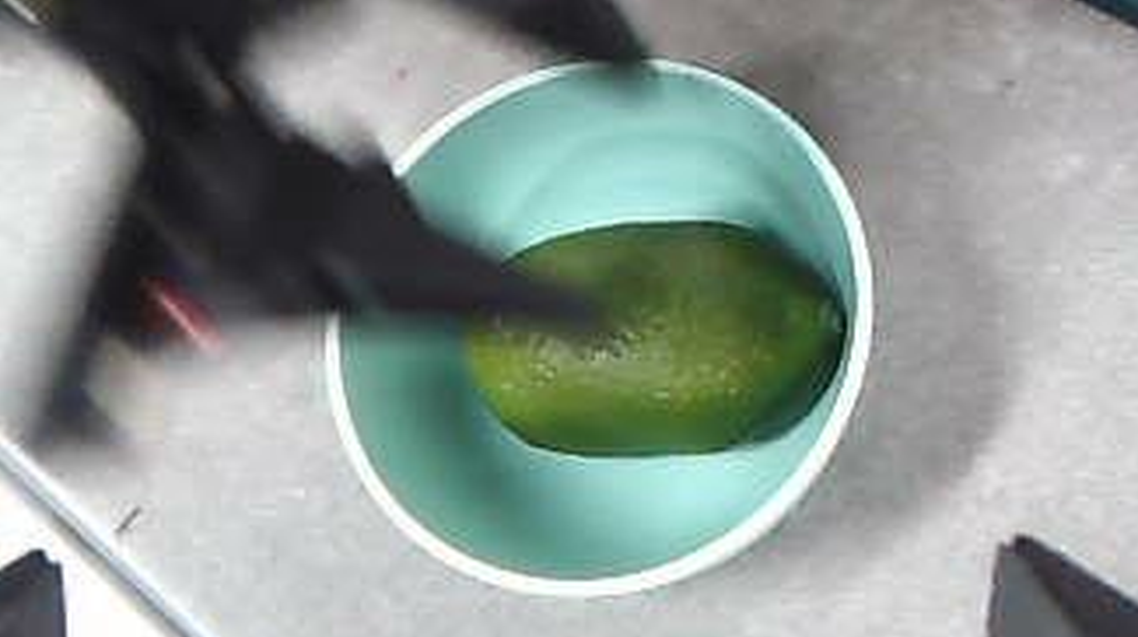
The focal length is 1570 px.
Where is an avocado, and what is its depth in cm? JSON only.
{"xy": [716, 351], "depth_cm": 33.0}
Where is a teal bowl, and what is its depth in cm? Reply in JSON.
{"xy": [576, 148], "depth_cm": 37.6}
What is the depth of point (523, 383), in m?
0.344
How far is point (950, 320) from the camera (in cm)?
36.6
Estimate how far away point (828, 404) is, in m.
0.346
